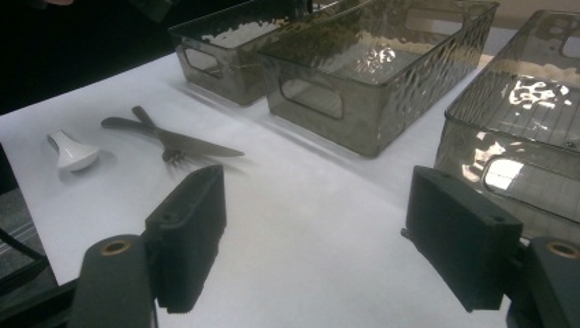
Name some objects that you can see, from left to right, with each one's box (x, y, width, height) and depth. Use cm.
- white ceramic spoon: [48, 130, 52, 41], 31.8 cm
- metal knife: [101, 118, 142, 39], 32.5 cm
- metal fork: [133, 105, 52, 59], 31.7 cm
- clear gray plastic bin: [170, 0, 198, 105], 35.1 cm
- clear gray plastic bin: [259, 0, 238, 157], 40.6 cm
- clear gray plastic bin: [435, 11, 145, 232], 16.9 cm

